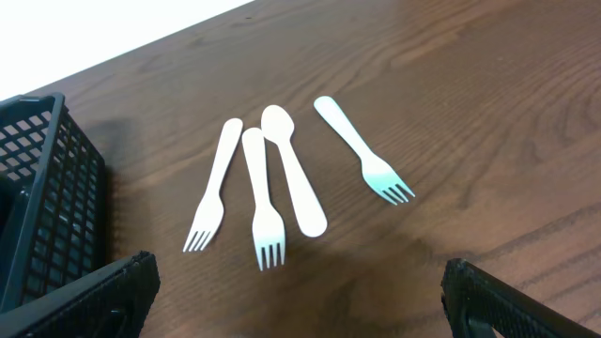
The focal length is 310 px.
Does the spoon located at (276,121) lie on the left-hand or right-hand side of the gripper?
Left
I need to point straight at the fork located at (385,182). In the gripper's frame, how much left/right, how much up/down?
Right: 7.3 centimetres; down: 4.7 centimetres
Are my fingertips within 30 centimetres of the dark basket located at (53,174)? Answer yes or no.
Yes
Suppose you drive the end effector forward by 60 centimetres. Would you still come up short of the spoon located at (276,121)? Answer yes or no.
No
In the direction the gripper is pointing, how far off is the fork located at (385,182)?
~15.6 centimetres
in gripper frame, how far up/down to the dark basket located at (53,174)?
Down: 2.7 centimetres
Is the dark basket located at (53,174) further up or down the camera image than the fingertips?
Up
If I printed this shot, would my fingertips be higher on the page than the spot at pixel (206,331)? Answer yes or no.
Yes
